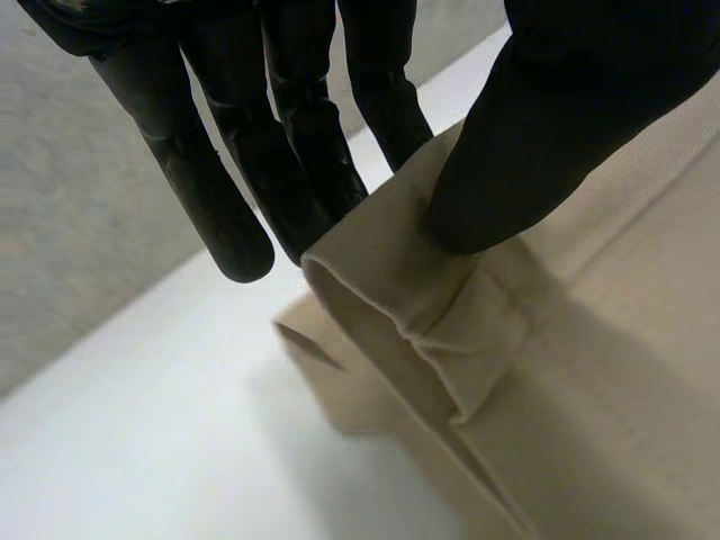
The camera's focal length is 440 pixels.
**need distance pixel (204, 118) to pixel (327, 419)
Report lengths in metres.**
~0.466 metres

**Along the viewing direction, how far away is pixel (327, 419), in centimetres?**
~35.7 centimetres

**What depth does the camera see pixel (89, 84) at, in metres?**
~0.540 metres

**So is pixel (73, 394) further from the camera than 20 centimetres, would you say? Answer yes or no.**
yes

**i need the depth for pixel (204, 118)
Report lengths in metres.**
~0.616 metres

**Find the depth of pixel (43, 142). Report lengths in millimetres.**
~530 millimetres

